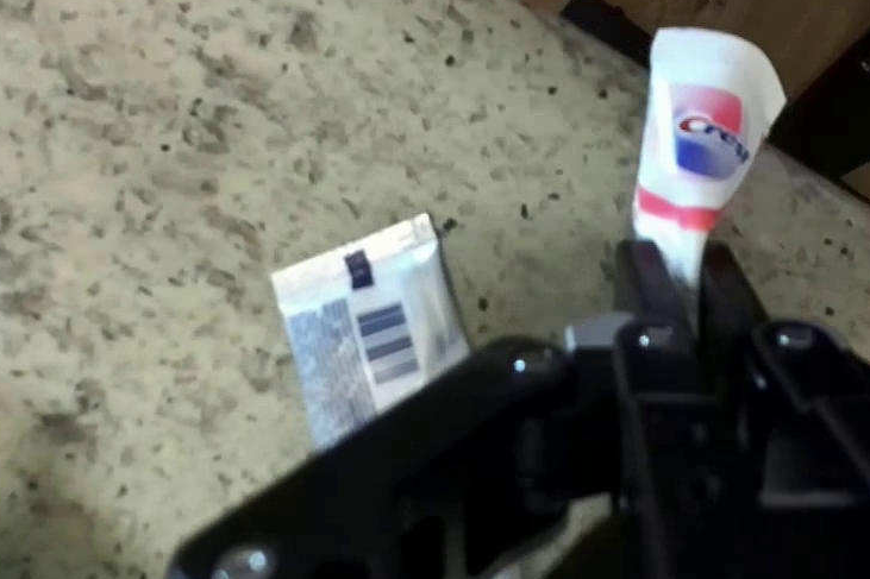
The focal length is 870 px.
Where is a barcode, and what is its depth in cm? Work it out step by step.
Pixel: (381, 325)
Endpoints: (377, 310), (398, 380)
Size in the image = √((398 − 377)² + (380 − 310)²) = 73 px
Real size ≈ 1.5 cm
Depth = focal length × real size / size in the image = 870 × 1.5 / 73 = 17.9 cm
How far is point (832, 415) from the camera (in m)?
0.10
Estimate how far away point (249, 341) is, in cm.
19.2
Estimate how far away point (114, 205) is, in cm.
19.6
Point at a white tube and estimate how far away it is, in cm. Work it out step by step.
Pixel: (714, 85)
Endpoints: (693, 294), (723, 32)
Size in the image = √((723 − 693)² + (294 − 32)²) = 264 px
Real size ≈ 5.5 cm
Depth = focal length × real size / size in the image = 870 × 5.5 / 264 = 18.1 cm
